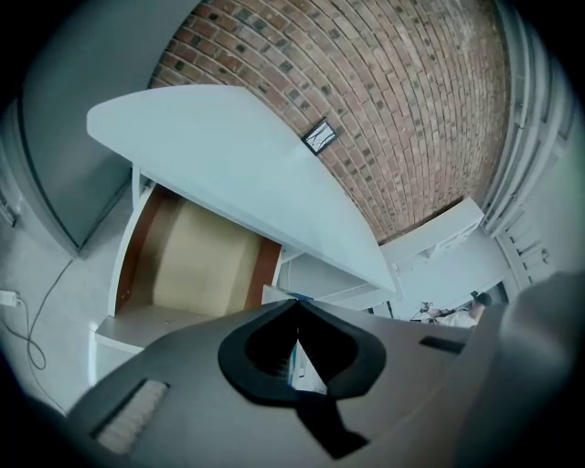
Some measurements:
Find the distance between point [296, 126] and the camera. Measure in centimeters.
Estimated at 53.3 centimeters.
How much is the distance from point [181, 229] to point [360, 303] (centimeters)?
164.7 centimeters or so.
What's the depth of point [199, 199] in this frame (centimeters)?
10.3 centimeters from the camera.
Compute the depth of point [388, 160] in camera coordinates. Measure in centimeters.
Around 68.4 centimeters.
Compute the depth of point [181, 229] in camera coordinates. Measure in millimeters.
257 millimeters.
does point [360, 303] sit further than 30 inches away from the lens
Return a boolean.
True
